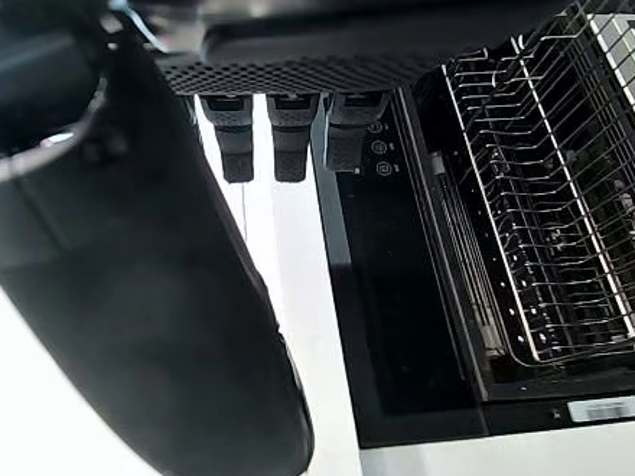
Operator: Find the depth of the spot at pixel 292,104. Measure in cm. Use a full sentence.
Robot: The spot at pixel 292,104 is at a depth of 14 cm.
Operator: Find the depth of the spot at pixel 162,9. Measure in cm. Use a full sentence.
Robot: The spot at pixel 162,9 is at a depth of 5 cm.
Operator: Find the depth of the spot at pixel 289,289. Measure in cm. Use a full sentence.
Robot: The spot at pixel 289,289 is at a depth of 33 cm.
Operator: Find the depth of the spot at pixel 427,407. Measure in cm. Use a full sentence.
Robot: The spot at pixel 427,407 is at a depth of 35 cm.
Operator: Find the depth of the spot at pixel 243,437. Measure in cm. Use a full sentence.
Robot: The spot at pixel 243,437 is at a depth of 8 cm.
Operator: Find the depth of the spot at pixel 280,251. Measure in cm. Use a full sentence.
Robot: The spot at pixel 280,251 is at a depth of 34 cm.
